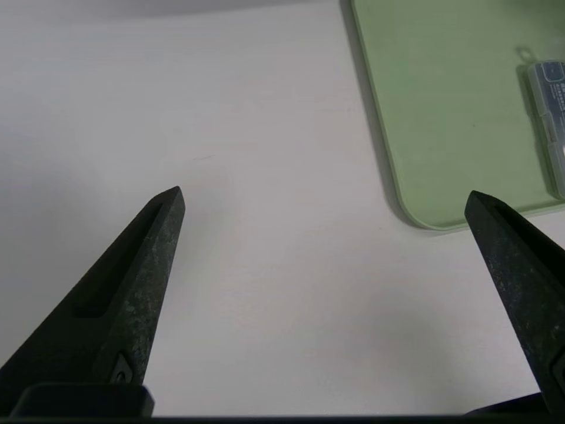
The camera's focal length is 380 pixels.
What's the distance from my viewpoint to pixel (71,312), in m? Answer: Measured from the camera, pixel (71,312) is 0.077 m away.
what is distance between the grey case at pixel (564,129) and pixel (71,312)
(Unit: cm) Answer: The real-world distance between the grey case at pixel (564,129) and pixel (71,312) is approximately 38.7 cm.
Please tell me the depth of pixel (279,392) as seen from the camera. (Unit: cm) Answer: Measured from the camera, pixel (279,392) is 28.1 cm away.
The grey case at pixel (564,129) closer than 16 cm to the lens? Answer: No.
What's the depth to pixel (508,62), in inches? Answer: Pixel (508,62) has a depth from the camera of 13.5 in.
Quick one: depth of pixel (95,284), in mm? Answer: Relative to the camera, pixel (95,284) sits at a depth of 84 mm.
